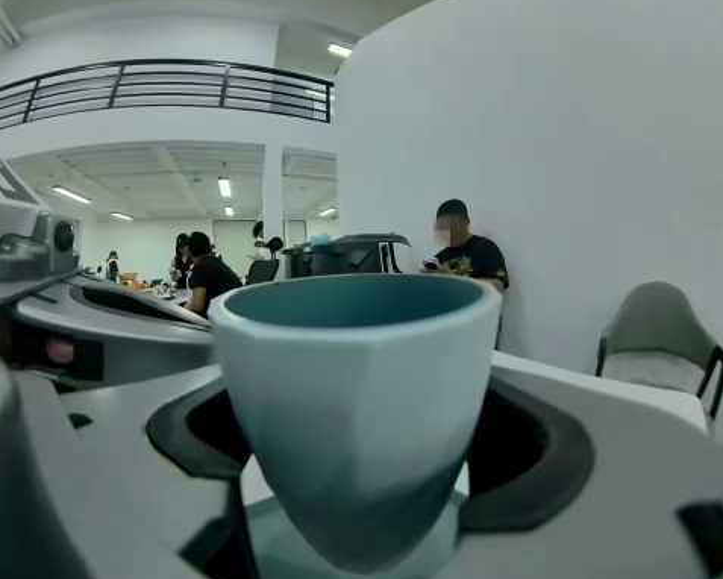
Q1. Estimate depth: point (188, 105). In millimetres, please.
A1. 1831 millimetres.

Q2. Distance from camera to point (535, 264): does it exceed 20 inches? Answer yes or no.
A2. Yes.

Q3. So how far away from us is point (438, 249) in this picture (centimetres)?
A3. 152.3 centimetres.

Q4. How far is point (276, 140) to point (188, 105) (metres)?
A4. 1.246 metres.

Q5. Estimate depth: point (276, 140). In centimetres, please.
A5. 240.1 centimetres.

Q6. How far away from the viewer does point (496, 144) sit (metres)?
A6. 1.013 metres.

